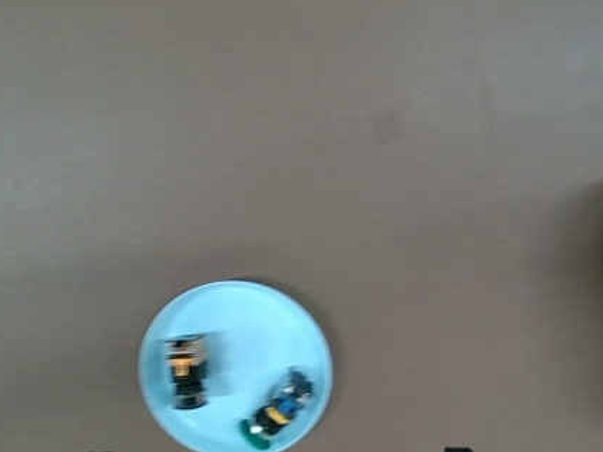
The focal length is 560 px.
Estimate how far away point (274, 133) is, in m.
0.514
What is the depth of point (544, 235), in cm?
52.2
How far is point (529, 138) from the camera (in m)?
0.508
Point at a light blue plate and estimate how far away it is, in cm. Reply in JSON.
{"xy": [261, 333], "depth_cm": 54.7}
